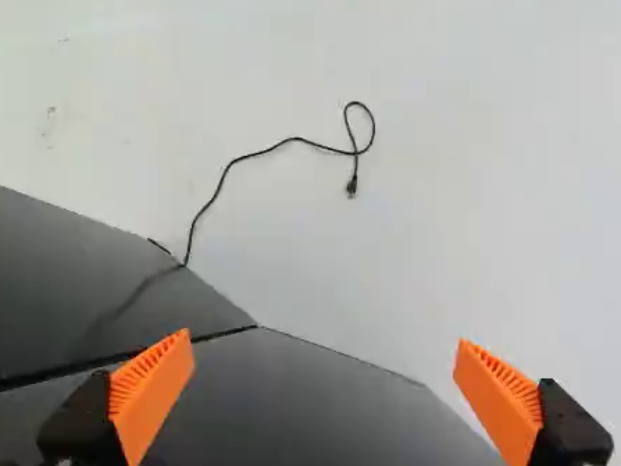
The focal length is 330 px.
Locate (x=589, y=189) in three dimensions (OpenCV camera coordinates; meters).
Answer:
(0.786, -0.121, 0.909)

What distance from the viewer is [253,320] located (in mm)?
893

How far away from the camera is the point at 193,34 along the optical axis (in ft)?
3.726

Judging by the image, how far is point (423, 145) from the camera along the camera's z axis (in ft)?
3.233

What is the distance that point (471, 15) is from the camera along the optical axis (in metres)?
1.065

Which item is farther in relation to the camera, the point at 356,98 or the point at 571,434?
the point at 356,98

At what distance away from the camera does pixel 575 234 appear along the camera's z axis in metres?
0.886

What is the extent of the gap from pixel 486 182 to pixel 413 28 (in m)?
0.529

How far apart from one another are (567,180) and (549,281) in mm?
296

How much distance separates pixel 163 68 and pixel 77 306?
3.188 ft

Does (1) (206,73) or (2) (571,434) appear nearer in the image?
(2) (571,434)

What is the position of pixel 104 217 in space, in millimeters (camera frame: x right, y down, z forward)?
(-610, -40, 1033)

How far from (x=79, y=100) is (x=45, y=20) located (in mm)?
339

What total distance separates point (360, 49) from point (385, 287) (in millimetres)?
726

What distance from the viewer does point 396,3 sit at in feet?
3.603

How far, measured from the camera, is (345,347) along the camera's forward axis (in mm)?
869

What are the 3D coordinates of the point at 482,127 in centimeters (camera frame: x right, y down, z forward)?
(50.2, -30.3, 98.1)

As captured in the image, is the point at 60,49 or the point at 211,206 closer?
the point at 211,206

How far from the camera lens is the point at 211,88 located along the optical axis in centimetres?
108.8

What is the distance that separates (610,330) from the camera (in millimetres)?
821

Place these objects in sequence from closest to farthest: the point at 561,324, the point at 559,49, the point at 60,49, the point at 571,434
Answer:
the point at 571,434, the point at 561,324, the point at 559,49, the point at 60,49

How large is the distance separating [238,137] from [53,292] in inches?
30.19

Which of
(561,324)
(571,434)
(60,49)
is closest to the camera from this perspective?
(571,434)
